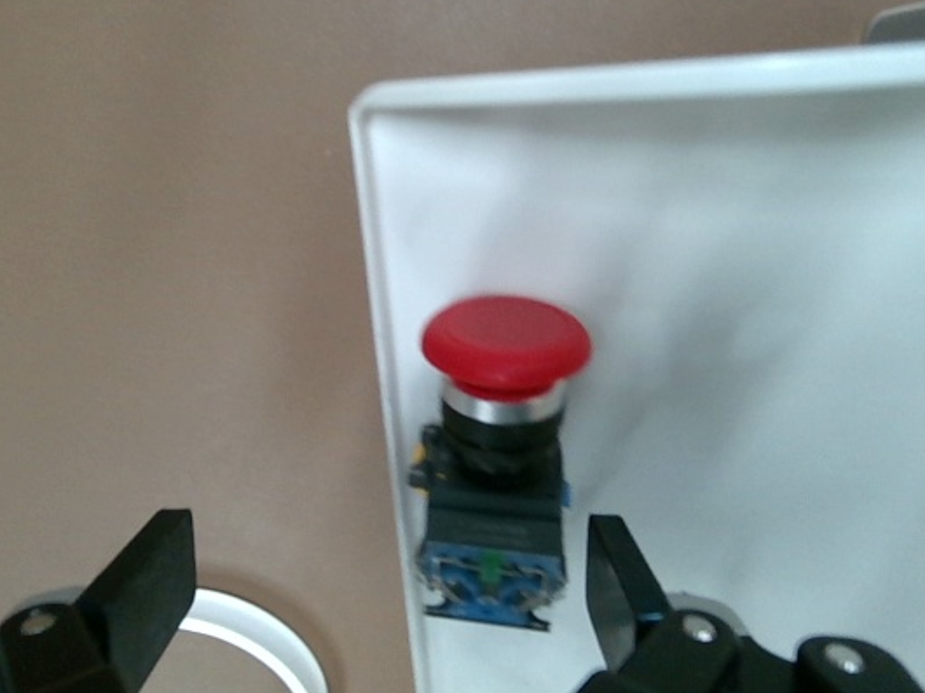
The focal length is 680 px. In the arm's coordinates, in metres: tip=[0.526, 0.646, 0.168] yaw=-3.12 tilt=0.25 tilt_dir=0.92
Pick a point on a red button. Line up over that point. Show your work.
Red button: at (503, 348)
Spot straight below the gripper: (413, 477)
Error right in the picture ≈ 0.024 m
Error up in the picture ≈ 0.047 m
Picture right, in the arm's axes = (cos(yaw), sin(yaw)) = (cos(-3.12), sin(-3.12)) = (-1.000, -0.022)
Picture up, in the arm's axes = (-sin(yaw), cos(yaw)) = (0.022, -1.000)
Move = error right · picture right + error up · picture up = 0.024 · (-1.000, -0.022) + 0.047 · (0.022, -1.000) = (-0.023, -0.048) m
Goal = tip + move = (0.526, 0.646) + (-0.023, -0.048) = (0.503, 0.598) m
Distance to move = √((-0.023)² + (-0.048)²) = 0.053 m
Already lined up (within 0.02 m)? 0.053 ≥ 0.02, so no
